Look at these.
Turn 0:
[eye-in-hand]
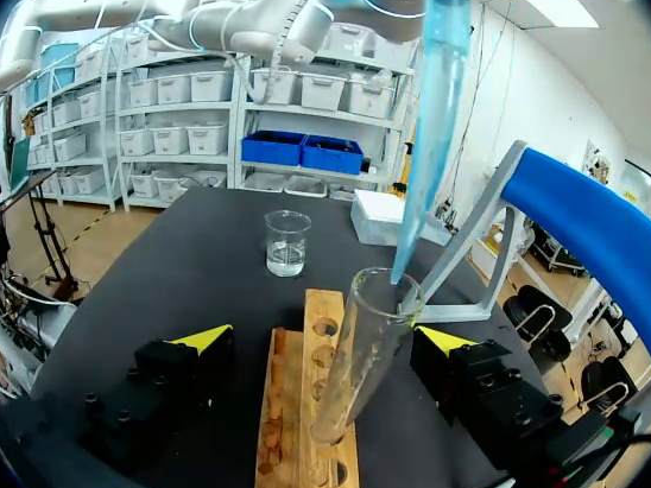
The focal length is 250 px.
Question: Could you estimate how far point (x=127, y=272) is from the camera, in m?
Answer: 0.31 metres

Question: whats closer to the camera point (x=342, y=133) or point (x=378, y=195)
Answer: Point (x=378, y=195)

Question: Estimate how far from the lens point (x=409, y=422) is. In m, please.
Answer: 0.20 metres

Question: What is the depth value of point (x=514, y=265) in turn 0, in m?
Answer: 2.10 metres

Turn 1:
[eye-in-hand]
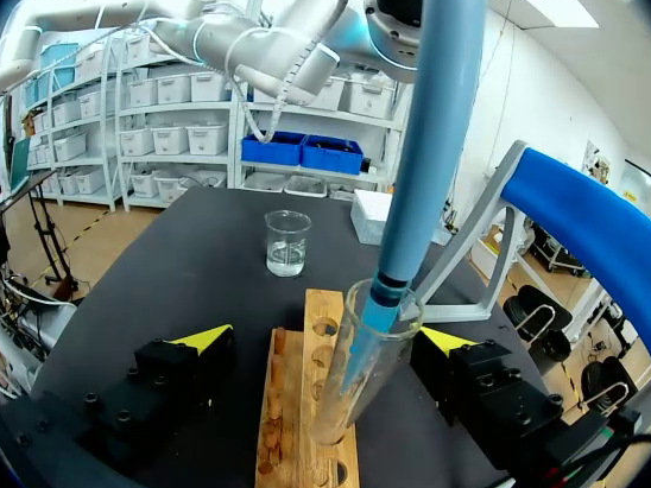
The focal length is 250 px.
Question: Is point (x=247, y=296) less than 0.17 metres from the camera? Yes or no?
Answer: No

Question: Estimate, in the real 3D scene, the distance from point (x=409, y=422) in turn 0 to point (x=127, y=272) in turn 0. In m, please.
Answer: 0.44 metres

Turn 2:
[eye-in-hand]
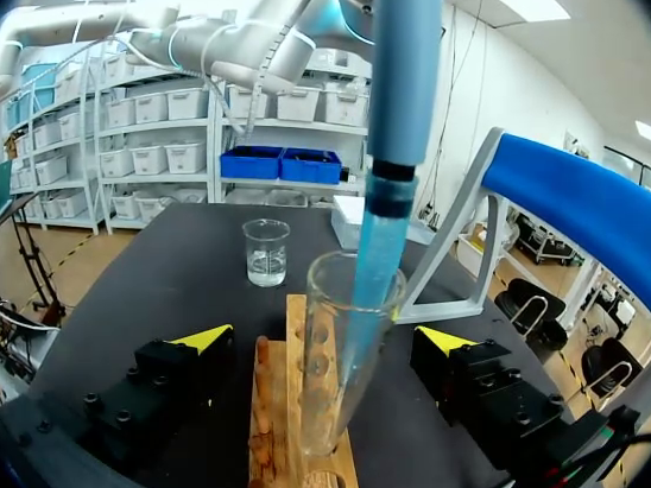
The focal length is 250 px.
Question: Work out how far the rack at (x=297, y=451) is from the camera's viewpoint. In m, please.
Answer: 0.10 metres

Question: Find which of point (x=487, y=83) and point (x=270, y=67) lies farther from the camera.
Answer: Point (x=487, y=83)

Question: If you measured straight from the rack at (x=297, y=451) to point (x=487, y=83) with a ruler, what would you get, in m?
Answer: 3.16 metres

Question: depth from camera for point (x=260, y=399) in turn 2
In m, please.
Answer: 0.16 metres

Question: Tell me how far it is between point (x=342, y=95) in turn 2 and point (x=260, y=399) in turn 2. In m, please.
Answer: 1.65 metres

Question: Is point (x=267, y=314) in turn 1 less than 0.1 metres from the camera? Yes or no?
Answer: No

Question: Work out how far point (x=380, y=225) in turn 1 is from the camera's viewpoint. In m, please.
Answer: 0.47 metres

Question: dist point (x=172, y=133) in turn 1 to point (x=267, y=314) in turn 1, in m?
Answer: 1.89 metres

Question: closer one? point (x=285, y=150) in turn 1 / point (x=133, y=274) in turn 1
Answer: Point (x=133, y=274) in turn 1

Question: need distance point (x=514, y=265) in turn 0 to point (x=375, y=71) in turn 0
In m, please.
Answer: 2.31 metres

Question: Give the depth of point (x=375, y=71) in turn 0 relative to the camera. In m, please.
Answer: 1.59 metres

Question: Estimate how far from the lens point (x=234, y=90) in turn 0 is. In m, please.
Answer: 1.40 metres

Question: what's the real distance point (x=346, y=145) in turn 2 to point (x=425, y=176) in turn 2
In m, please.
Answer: 0.89 metres

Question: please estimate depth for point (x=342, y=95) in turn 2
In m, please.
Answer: 1.41 metres

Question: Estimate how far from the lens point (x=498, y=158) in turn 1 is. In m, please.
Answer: 2.18 metres

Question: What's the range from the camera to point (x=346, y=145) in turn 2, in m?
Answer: 2.14 metres

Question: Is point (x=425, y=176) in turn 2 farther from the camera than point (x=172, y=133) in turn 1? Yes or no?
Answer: Yes

